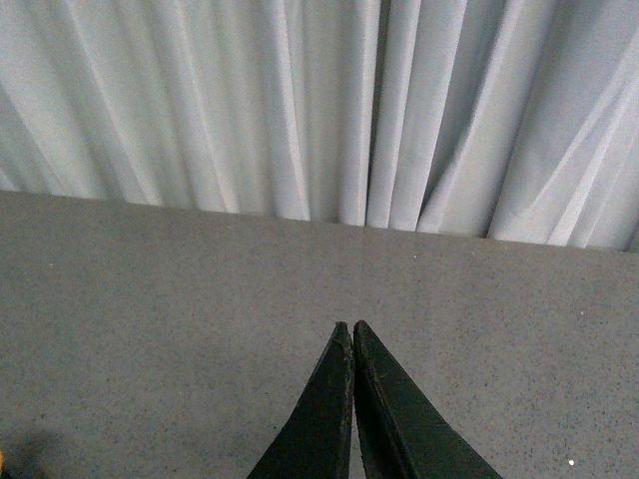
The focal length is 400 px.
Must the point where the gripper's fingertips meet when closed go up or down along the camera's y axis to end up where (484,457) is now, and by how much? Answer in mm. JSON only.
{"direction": "down", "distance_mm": 149}

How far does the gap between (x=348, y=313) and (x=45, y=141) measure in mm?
564

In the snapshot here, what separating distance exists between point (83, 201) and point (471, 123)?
64.9cm

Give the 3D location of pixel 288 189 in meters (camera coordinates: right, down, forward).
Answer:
(-0.048, -0.083, 0.602)

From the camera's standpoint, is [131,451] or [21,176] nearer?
[131,451]

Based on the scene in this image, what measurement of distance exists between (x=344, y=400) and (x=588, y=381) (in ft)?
1.327

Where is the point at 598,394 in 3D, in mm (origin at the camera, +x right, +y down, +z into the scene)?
(255, 138, 360)

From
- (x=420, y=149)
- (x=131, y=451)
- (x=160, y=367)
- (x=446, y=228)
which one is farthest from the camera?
(x=446, y=228)

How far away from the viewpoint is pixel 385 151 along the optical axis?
1.711 ft

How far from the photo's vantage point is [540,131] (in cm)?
46.0

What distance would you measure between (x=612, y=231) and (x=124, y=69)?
72.1cm

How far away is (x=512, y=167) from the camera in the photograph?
0.510 m

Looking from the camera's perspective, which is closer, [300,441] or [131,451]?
[300,441]

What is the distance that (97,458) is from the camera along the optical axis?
325mm

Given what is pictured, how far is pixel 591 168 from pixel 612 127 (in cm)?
5.4

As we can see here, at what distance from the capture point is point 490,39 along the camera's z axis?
16.47 inches

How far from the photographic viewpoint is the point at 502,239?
569 millimetres

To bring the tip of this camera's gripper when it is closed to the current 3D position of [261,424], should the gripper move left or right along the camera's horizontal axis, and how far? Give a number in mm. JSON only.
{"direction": "left", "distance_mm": 59}

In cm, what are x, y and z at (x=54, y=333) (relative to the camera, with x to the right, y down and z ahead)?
(-29.8, 10.1, 44.2)

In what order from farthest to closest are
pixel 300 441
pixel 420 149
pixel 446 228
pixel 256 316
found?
pixel 446 228, pixel 420 149, pixel 256 316, pixel 300 441

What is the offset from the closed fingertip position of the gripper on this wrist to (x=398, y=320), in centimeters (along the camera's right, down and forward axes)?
(8.1, 6.3, 34.4)

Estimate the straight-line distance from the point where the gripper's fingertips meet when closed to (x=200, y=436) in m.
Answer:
0.298

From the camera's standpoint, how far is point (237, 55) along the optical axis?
1.700ft

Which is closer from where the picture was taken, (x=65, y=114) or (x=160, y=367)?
(x=160, y=367)

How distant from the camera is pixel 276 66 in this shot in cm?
48.4

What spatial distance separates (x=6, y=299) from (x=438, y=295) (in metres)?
0.535

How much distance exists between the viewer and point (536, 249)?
1.784 feet
